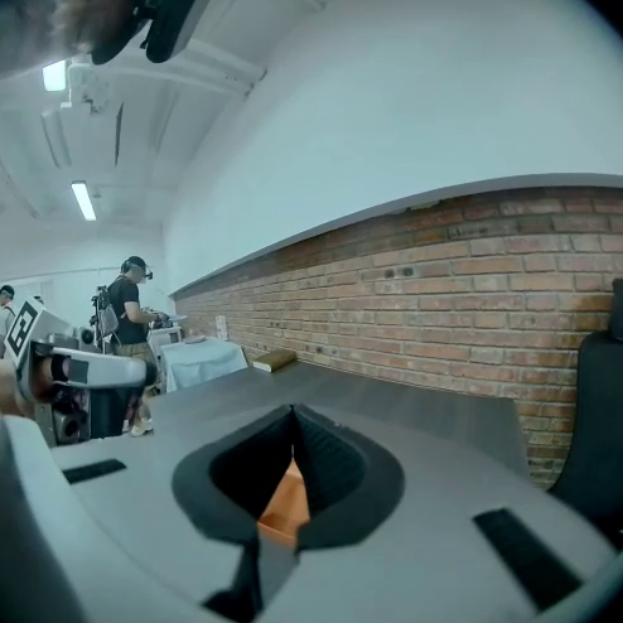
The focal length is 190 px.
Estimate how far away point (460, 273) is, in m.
0.495
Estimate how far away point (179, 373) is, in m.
1.221
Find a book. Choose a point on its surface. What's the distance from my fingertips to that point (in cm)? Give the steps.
Where the fingertips would meet: pixel (283, 403), depth ~ 10.7 cm
Book: pixel (270, 362), depth ~ 99.1 cm
Ahead = object depth - fingertip depth = 99.1 - 10.7 = 88.4 cm
Right of the fingertips ~ -12.2 cm
Down from the fingertips ~ 20.8 cm
Total distance = sqrt(ahead**2 + right**2 + down**2) = sqrt(88.4**2 + (-12.2)**2 + 20.8**2) = 91.6 cm
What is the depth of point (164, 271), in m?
3.590
